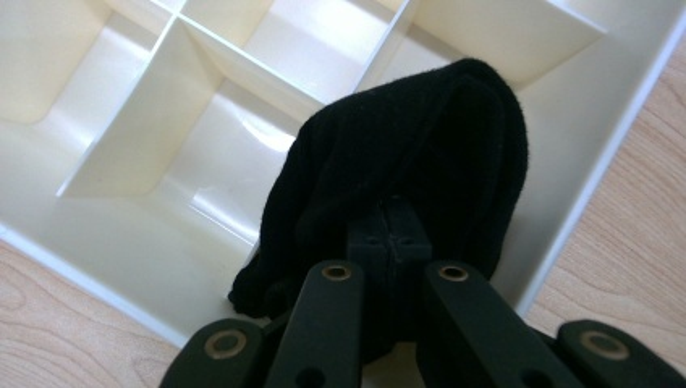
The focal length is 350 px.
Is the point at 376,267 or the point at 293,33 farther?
the point at 293,33

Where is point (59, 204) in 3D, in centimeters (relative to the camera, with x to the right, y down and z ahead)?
(-7.9, 0.3, 9.7)

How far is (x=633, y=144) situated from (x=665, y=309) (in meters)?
0.073

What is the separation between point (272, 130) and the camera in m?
0.150

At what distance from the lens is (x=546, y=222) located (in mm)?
81

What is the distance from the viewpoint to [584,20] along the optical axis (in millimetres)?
106

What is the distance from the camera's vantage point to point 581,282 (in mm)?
151

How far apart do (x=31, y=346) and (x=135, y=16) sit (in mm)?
144

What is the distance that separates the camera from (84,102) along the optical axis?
0.489 feet

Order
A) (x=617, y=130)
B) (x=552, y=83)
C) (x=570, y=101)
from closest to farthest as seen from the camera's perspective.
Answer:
(x=617, y=130), (x=570, y=101), (x=552, y=83)

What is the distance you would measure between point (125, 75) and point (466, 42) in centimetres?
14.5

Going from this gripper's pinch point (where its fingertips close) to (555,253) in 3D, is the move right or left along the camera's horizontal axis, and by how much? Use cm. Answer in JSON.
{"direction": "right", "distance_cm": 3.6}

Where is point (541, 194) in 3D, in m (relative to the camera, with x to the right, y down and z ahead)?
(0.043, 0.000, 0.076)

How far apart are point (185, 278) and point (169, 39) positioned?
71mm

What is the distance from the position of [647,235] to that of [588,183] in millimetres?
114

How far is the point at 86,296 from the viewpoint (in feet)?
0.484

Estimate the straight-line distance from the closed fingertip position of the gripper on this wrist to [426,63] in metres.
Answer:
0.079

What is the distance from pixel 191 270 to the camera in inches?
3.99

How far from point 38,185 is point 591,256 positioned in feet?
0.675

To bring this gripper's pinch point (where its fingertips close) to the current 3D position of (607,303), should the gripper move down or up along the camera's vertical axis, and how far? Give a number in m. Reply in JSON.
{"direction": "down", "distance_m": 0.041}

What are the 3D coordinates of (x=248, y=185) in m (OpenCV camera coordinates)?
(-0.040, -0.004, 0.149)

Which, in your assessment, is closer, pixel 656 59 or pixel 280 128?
pixel 656 59

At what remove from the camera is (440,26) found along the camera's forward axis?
0.143 m

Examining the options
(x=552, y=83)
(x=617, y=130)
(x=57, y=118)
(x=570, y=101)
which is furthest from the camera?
(x=57, y=118)

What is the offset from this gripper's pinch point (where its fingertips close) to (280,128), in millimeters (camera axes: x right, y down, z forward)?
(-35, -34, 38)

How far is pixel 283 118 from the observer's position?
0.150m

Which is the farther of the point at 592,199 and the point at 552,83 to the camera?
the point at 592,199
